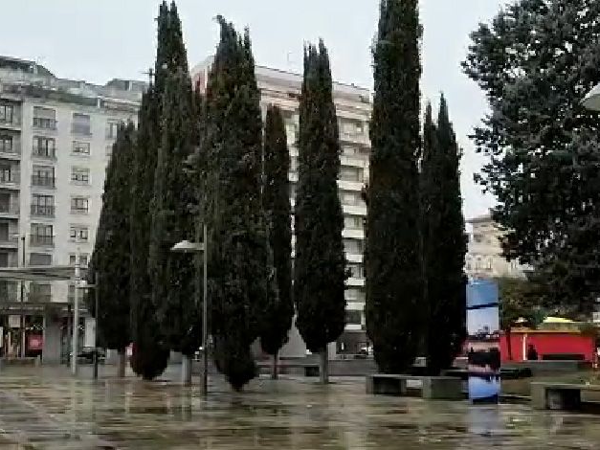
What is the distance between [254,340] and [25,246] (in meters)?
51.8

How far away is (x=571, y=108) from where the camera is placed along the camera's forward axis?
2393cm

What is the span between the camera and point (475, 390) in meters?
21.2

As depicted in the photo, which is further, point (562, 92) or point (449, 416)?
point (562, 92)

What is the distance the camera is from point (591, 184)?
919 inches

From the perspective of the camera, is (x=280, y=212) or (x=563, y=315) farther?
(x=563, y=315)

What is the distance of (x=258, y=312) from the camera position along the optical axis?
25.1 m

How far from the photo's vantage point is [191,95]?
1201 inches

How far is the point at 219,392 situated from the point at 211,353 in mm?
8006

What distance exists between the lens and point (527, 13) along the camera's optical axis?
83.0 ft

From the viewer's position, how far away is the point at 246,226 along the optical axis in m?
25.2

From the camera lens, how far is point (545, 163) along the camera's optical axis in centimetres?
2343

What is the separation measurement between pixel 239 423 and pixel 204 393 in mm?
7869

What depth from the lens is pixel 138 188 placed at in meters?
34.9

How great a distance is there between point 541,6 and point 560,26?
5.72 ft

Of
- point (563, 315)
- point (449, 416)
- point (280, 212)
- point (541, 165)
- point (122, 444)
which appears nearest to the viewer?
point (122, 444)

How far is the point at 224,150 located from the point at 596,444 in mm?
15153

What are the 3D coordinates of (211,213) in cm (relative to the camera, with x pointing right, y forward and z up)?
(-254, 2579, 34)

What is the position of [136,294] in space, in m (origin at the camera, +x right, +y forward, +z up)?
(-6.10, 33.59, -2.59)

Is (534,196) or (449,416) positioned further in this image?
(534,196)

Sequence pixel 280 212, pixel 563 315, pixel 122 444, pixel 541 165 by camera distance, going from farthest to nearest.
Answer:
pixel 563 315 > pixel 280 212 > pixel 541 165 > pixel 122 444

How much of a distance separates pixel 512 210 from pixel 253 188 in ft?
23.7

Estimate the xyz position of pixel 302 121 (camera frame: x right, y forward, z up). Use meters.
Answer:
(0.09, 31.60, 3.60)
